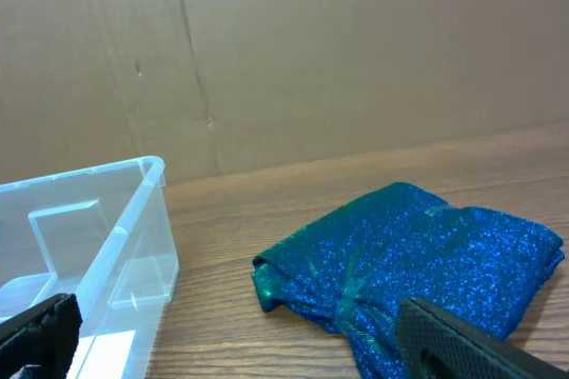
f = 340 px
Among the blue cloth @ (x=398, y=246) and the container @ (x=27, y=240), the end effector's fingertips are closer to the blue cloth.
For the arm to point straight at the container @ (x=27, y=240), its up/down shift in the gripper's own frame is 16.6 cm down.
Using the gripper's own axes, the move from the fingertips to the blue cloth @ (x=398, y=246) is 14.8 cm to the right, 10.9 cm down and 19.3 cm forward.
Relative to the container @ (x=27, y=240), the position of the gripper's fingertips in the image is lower.
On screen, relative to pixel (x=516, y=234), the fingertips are lower.
